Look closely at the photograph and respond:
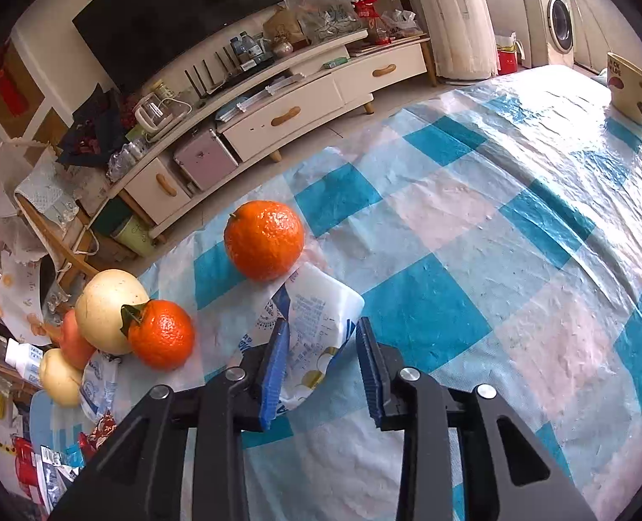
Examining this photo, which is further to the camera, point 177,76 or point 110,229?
point 110,229

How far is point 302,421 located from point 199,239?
0.200 meters

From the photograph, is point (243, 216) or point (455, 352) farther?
point (243, 216)

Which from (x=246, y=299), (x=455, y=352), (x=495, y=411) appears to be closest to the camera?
(x=495, y=411)

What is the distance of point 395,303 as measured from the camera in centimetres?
13.0

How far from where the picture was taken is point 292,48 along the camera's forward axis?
0.919m

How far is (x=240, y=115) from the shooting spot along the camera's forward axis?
97.0cm

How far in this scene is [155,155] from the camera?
0.914 metres

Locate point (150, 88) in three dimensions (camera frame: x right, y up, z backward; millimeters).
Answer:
(-873, 879, -879)

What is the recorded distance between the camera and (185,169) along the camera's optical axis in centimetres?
98.7

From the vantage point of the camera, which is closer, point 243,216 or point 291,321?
point 291,321

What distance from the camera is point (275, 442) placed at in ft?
0.362

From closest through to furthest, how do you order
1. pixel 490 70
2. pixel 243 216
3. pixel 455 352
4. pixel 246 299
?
pixel 455 352
pixel 243 216
pixel 246 299
pixel 490 70

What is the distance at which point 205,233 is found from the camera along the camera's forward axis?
24.1cm

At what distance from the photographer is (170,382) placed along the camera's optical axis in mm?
159

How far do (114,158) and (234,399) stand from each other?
1307 millimetres

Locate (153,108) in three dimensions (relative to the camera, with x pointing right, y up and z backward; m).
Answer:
(-0.760, 0.688, -0.834)

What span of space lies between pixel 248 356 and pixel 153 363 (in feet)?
0.391

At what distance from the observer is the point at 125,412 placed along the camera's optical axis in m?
0.159

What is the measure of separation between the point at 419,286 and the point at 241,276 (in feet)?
0.410

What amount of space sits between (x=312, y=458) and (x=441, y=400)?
3.13 inches

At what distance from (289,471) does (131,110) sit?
1497 mm

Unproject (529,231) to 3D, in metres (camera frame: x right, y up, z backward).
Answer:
(0.124, 0.017, -0.116)
